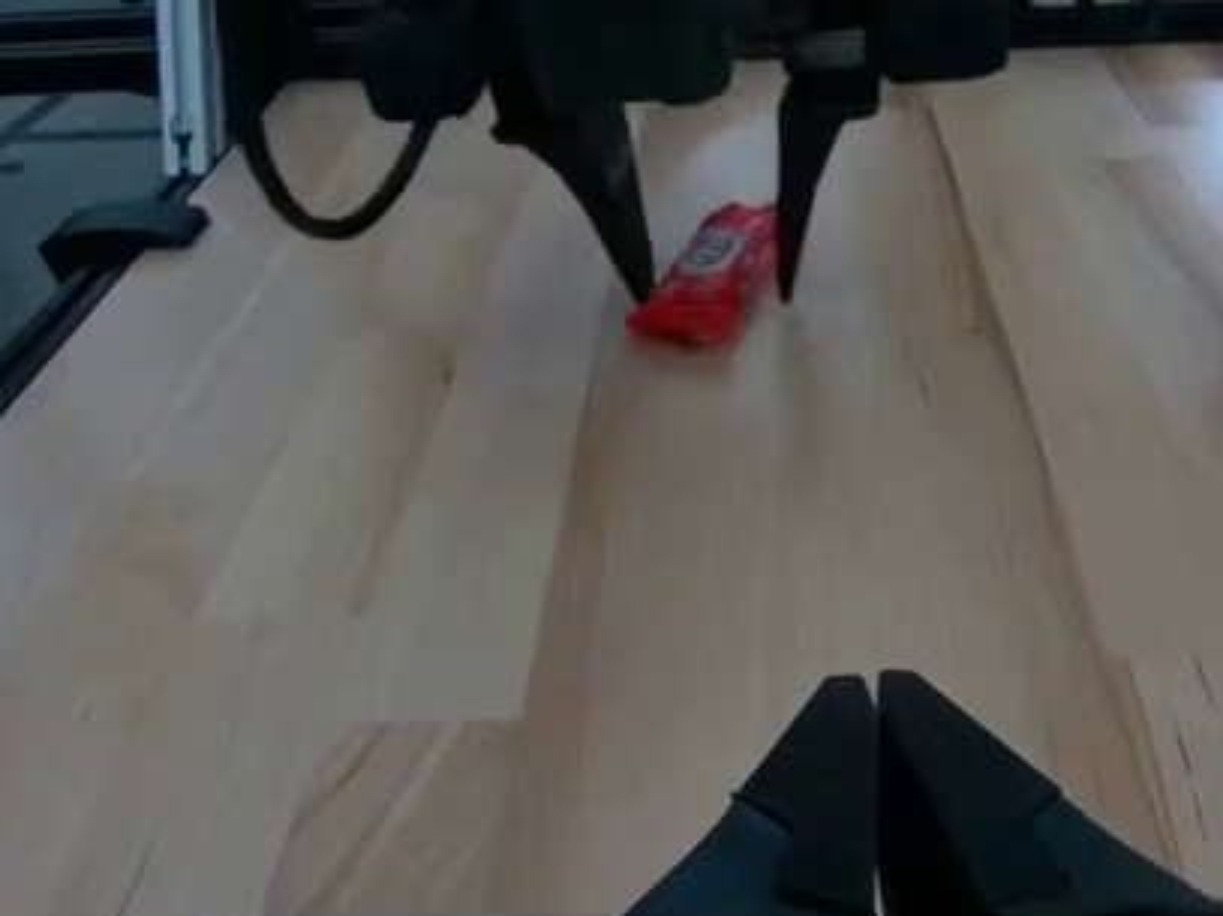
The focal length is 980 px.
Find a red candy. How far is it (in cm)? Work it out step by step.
Pixel: (695, 310)
Edge pixels: (684, 255), (749, 308)
Apparent span = √((749 - 684)² + (308 - 255)²) = 84 px
Physical span ≈ 3.0 cm
Distance from the camera = focal length · physical span / apparent span = 980 · 3.0 / 84 = 35.0 cm
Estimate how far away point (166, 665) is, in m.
0.244
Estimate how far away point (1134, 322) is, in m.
0.330
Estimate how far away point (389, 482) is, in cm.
28.9
